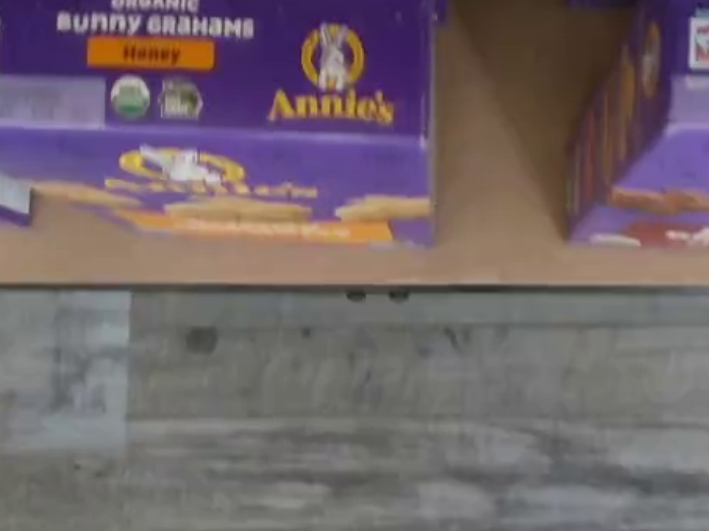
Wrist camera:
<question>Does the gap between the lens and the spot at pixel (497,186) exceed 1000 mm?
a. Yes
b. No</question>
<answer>b. No</answer>
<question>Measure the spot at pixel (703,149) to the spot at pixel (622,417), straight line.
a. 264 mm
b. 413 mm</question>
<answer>a. 264 mm</answer>
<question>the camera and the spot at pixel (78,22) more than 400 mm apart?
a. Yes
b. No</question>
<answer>b. No</answer>
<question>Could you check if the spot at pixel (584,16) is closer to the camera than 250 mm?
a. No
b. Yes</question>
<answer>a. No</answer>
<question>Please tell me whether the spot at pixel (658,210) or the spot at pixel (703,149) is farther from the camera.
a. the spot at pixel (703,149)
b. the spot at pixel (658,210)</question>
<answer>b. the spot at pixel (658,210)</answer>
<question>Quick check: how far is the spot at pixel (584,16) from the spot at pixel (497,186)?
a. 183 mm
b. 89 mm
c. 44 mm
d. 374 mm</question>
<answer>b. 89 mm</answer>
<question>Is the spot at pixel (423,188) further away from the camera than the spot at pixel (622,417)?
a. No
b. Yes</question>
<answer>a. No</answer>
